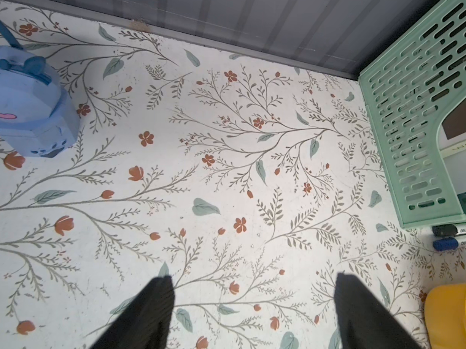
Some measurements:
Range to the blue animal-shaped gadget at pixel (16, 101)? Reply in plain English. Roughly 17.7 centimetres from the viewpoint.
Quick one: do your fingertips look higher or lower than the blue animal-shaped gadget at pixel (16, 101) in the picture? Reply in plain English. The fingertips are lower in the picture.
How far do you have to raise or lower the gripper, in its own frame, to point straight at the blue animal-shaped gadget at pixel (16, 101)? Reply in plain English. That's 3.3 centimetres up, gripper frame.
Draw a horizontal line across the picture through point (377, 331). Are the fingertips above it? Yes.
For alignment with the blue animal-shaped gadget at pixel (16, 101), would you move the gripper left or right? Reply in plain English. My answer: left.
